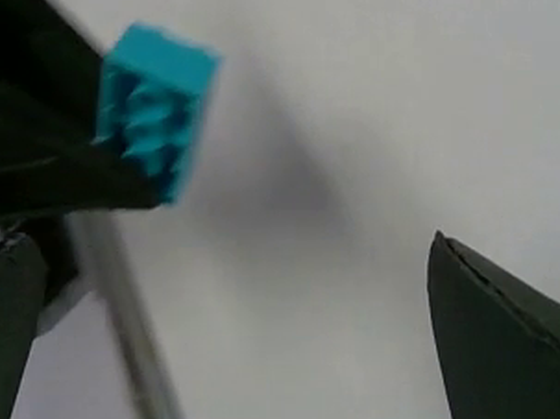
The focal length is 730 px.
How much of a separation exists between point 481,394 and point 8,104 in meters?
0.19

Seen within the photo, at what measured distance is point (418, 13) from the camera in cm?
39.1

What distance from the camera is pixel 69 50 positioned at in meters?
0.27

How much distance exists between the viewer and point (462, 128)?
36.9 cm

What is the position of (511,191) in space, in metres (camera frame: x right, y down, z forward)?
(0.111, -0.009, 0.349)

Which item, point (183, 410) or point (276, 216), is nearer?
point (276, 216)

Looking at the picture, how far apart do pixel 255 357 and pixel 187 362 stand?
0.210ft

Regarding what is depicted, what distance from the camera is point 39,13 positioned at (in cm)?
26.3

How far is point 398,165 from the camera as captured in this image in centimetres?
39.2

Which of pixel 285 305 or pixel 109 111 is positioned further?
pixel 285 305

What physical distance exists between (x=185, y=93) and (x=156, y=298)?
32.1 centimetres

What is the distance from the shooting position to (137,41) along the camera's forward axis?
0.737 ft

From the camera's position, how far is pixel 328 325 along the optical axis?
0.41 metres

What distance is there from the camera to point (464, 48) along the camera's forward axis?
37.1 centimetres

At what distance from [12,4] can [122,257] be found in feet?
1.03

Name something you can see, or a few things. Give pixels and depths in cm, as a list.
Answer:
- held brick (156, 109): 23.1 cm

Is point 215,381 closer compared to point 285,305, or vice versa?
point 285,305

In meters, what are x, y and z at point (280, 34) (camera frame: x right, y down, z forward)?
(0.000, -0.113, 0.460)
